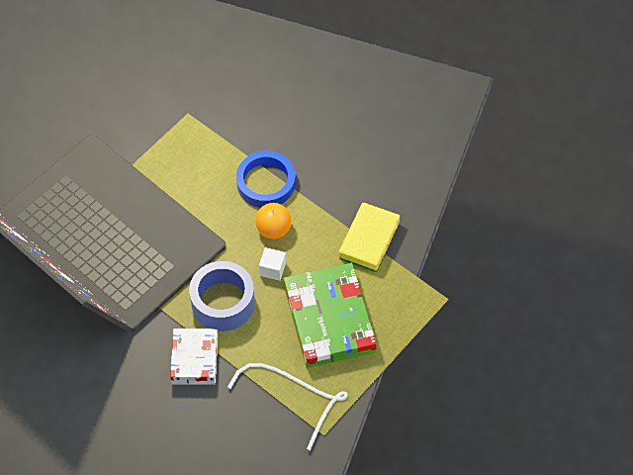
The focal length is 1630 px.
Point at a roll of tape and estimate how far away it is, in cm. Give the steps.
Position in the image: (262, 160)
Endpoints: (236, 179), (295, 179)
Apparent span = 295 − 236 = 59 px
True span ≈ 9.9 cm
Distance = focal length × true span / apparent span = 1630 × 9.9 / 59 = 273.5 cm
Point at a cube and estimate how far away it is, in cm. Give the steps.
Position in the image: (272, 264)
Endpoints: (269, 277), (275, 251)
Apparent span = √((275 − 269)² + (277 − 251)²) = 27 px
True span ≈ 4.4 cm
Distance = focal length × true span / apparent span = 1630 × 4.4 / 27 = 265.6 cm
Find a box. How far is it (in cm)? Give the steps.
Position in the image: (329, 315)
Endpoints: (317, 270), (342, 359)
Apparent span = √((342 − 317)² + (359 − 270)²) = 92 px
True span ≈ 15.7 cm
Distance = focal length × true span / apparent span = 1630 × 15.7 / 92 = 278.2 cm
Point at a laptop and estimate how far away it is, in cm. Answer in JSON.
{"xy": [108, 234], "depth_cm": 271.6}
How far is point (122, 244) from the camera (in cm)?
270.6
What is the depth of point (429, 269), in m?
3.554
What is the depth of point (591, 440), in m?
3.344
